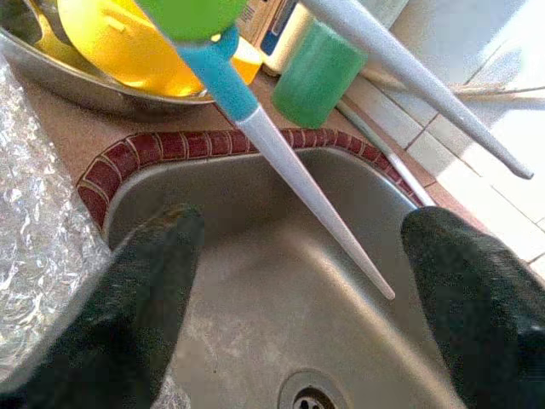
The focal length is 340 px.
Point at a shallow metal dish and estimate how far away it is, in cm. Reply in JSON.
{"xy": [91, 89], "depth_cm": 18.2}
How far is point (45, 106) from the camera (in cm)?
17.5
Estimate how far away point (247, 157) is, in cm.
27.4
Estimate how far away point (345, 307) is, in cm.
41.0
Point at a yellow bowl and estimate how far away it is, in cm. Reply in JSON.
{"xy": [111, 31], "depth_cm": 18.5}
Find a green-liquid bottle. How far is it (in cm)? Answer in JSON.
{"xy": [320, 72], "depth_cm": 30.2}
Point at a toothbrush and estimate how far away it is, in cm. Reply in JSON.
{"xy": [207, 57], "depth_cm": 6.5}
